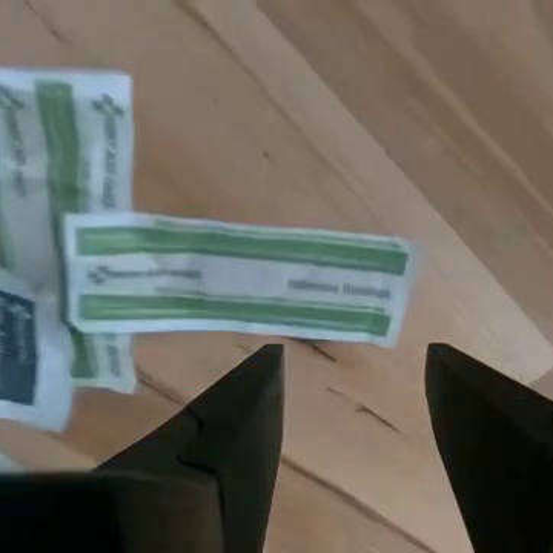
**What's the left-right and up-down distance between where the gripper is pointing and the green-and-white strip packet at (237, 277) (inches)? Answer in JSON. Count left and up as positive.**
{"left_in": 1.2, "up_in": 0.3}

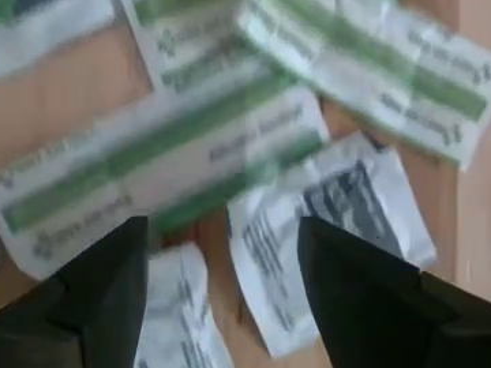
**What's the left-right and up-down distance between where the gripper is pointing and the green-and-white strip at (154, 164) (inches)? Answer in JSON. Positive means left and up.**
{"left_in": 0.8, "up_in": 0.5}

